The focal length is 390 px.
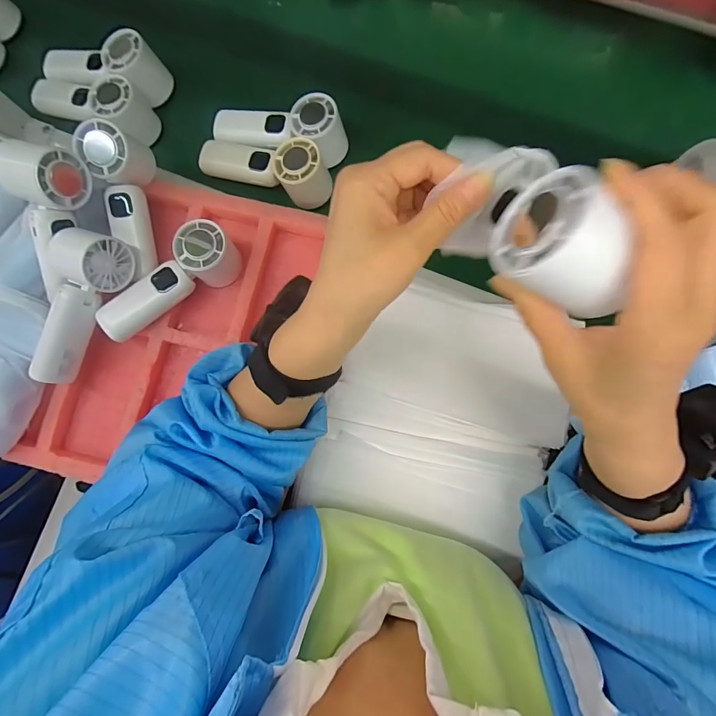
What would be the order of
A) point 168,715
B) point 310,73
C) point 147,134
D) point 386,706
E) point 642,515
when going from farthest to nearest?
point 310,73
point 147,134
point 642,515
point 386,706
point 168,715

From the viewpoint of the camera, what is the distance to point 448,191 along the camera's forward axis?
0.211 meters

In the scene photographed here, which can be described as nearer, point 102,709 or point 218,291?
point 102,709

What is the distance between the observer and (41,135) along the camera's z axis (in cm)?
48.4

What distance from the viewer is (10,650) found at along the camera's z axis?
172mm

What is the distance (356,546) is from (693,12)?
701 millimetres

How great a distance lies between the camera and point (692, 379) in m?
0.355

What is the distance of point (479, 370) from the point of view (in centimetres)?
40.7

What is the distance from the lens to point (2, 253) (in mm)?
384

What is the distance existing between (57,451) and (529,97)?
67.0cm

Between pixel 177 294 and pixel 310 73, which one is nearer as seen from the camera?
pixel 177 294

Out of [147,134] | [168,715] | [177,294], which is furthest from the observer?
[147,134]

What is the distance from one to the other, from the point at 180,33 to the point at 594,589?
0.882m

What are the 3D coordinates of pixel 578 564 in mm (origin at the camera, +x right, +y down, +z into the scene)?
(158, 148, 276)

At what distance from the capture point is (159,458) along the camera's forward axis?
27.9cm

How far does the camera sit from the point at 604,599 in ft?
0.832

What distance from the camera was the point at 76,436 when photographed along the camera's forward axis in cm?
41.9

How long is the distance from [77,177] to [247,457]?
1.060 ft

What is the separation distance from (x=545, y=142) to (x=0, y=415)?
0.685m

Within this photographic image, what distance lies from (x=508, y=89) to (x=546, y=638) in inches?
21.97

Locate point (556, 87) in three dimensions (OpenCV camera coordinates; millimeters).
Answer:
(237, -322, 458)

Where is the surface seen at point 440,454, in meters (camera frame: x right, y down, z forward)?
(0.086, 0.102, 0.404)

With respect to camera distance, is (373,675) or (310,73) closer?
(373,675)
